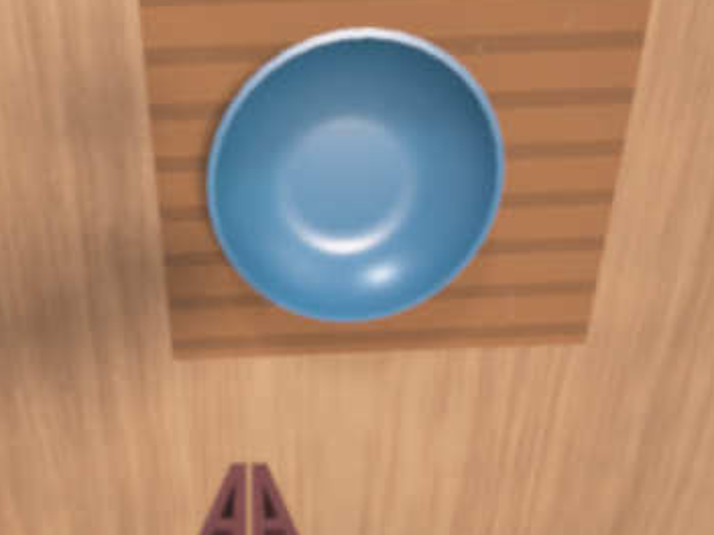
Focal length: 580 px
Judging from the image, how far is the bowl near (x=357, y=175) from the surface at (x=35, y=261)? 16.7 cm
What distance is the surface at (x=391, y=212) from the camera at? 29.3 cm
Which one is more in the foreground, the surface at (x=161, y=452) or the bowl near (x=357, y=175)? the bowl near (x=357, y=175)
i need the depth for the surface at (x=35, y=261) 27.1 cm
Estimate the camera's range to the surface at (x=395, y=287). 29.0 cm
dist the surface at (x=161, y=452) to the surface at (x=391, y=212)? 19.1 cm
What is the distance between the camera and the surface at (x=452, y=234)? 28.7 cm
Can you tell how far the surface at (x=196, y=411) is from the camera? 32.0 cm
